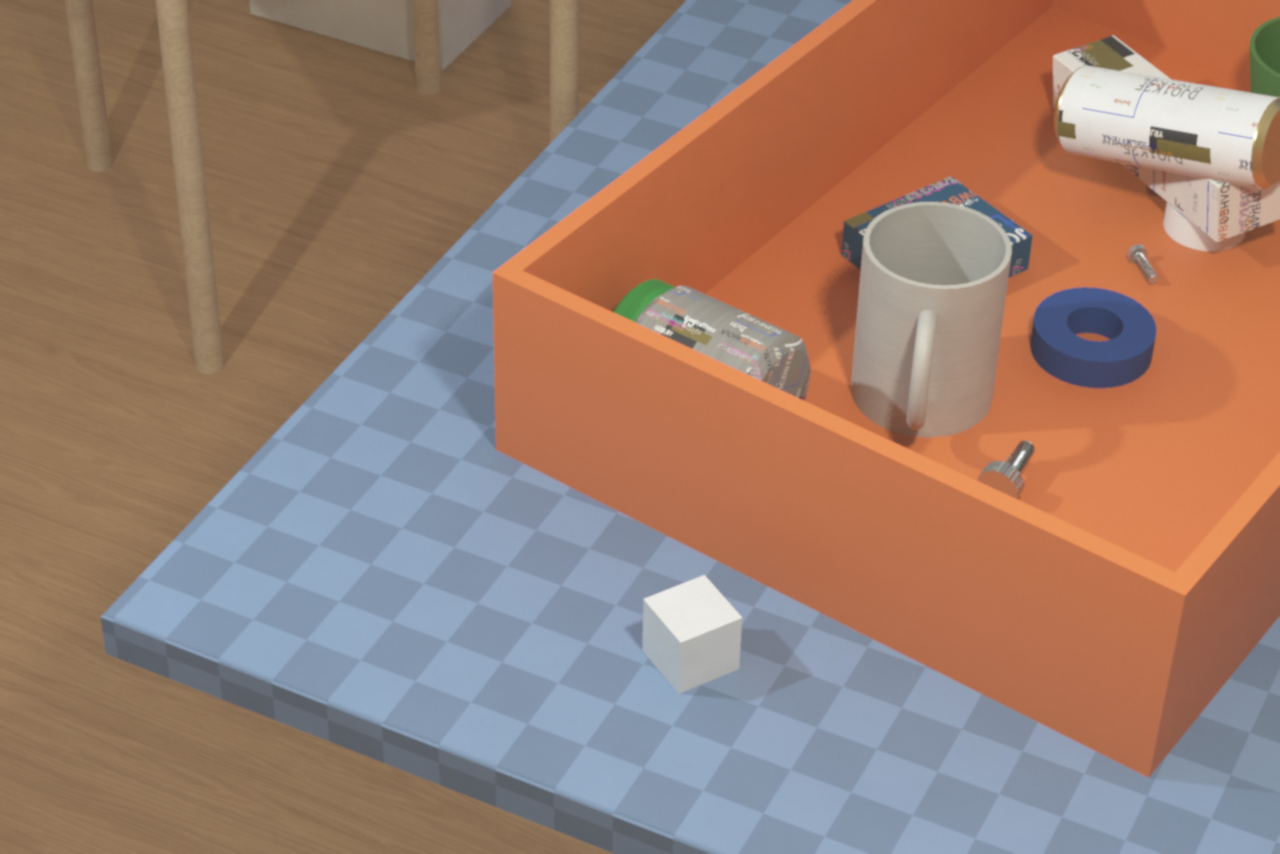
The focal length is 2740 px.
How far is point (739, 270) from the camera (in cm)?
161.6
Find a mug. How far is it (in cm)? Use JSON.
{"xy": [927, 328], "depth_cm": 143.2}
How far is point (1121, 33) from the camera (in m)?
1.829
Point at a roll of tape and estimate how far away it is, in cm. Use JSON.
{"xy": [1089, 355], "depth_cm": 152.9}
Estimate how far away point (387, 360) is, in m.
1.550
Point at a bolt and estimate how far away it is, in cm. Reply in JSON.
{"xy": [1008, 471], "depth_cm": 144.6}
